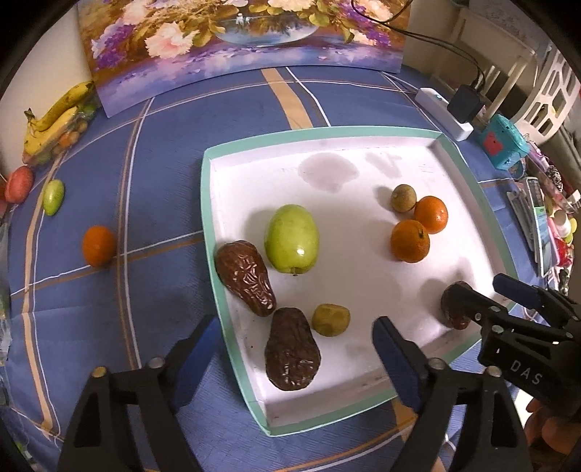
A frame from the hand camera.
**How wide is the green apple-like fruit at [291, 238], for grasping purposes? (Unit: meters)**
roughly 0.036 meters

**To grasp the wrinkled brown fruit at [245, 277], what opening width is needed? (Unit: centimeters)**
roughly 2.9 centimeters

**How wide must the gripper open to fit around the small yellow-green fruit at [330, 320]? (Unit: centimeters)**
roughly 2.6 centimeters

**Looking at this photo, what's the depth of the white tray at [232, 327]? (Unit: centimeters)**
roughly 13.8 centimeters

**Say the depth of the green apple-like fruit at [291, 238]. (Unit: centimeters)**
roughly 13.8 centimeters

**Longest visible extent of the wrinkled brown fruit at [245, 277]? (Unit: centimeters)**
roughly 5.5 centimeters

